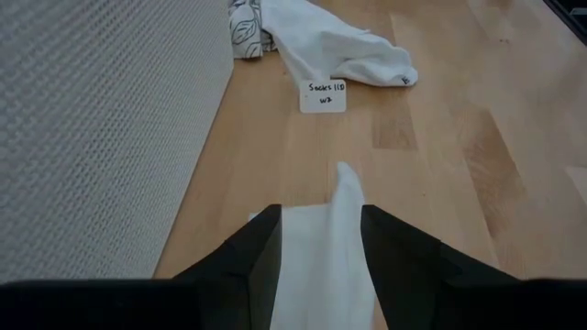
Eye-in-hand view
In the wrist camera's frame, what's the left/right, up/down and forward/back translation from the cloth near <325, 297> to the white garment near <328, 49>? Use mm.
=> 18 right, 214 up, 137 forward
How must the paper tag near <323, 94> translate in the camera frame (left/right, up/down, forward/back) to arrive where the white garment near <328, 49> is? Use mm.
=> 7 right, 52 up, 10 forward
